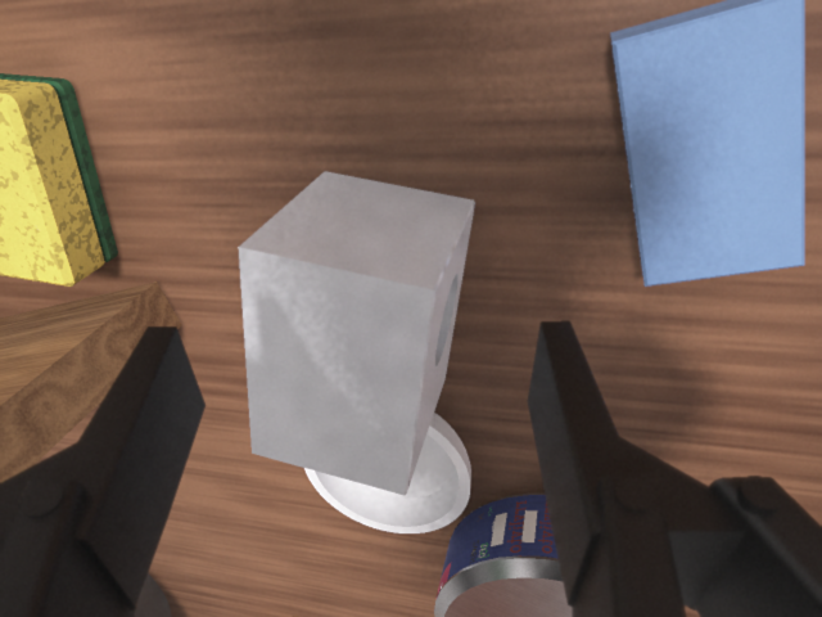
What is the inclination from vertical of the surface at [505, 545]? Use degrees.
0
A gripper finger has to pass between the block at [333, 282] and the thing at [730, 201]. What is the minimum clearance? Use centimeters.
4.0
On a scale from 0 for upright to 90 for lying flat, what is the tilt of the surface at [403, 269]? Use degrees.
0
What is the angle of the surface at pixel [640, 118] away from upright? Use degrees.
90
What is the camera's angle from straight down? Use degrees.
35
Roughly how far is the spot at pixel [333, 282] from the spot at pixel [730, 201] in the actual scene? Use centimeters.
9.0
